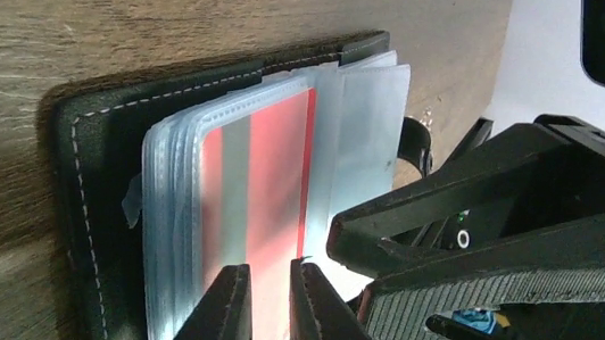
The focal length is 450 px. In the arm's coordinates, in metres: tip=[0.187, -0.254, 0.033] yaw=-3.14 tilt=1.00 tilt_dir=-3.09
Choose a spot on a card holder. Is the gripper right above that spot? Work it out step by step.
Card holder: pixel (93, 126)
Where the gripper would land: (218, 266)
Gap right in the picture ≈ -0.020 m
Gap up in the picture ≈ 0.039 m
Picture right, in the arm's axes = (cos(yaw), sin(yaw)) = (cos(-3.14), sin(-3.14)) = (-1.000, -0.002)
Picture up, in the arm's axes = (-sin(yaw), cos(yaw)) = (0.002, -1.000)
Move = gap right × picture right + gap up × picture up = -0.020 × (-1.000, -0.002) + 0.039 × (0.002, -1.000) = (0.020, -0.039) m
New position = tip + move = (0.187, -0.254) + (0.020, -0.039) = (0.207, -0.293) m
Distance to move = √(0.020² + (-0.039)²) = 0.044 m
Lined up (within 0.02 m)? 0.044 ≥ 0.02, so no
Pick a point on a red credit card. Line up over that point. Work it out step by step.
Red credit card: pixel (255, 157)
Where the gripper would land: (218, 266)
Gap right in the picture ≈ 0.016 m
Gap up in the picture ≈ 0.021 m
Picture right, in the arm's axes = (cos(yaw), sin(yaw)) = (cos(-3.14), sin(-3.14)) = (-1.000, -0.002)
Picture up, in the arm's axes = (-sin(yaw), cos(yaw)) = (0.002, -1.000)
Move = gap right × picture right + gap up × picture up = 0.016 × (-1.000, -0.002) + 0.021 × (0.002, -1.000) = (-0.016, -0.021) m
New position = tip + move = (0.187, -0.254) + (-0.016, -0.021) = (0.171, -0.275) m
Distance to move = √((-0.016)² + (-0.021)²) = 0.026 m
Already lined up (within 0.02 m)? 0.026 ≥ 0.02, so no
